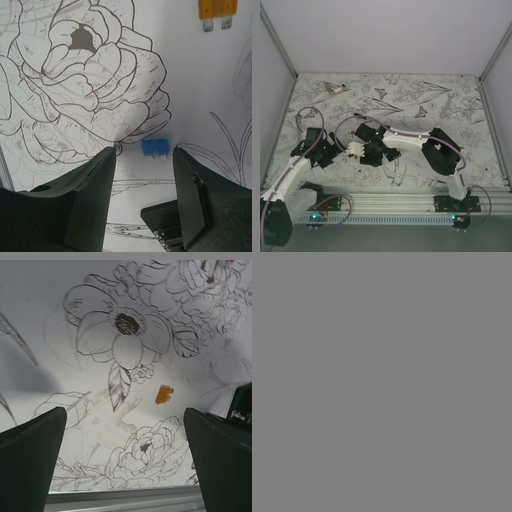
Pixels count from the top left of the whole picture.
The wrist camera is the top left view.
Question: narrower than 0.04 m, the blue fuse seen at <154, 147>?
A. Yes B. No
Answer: A

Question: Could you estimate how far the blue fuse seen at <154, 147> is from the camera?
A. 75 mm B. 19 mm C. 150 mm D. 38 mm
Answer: C

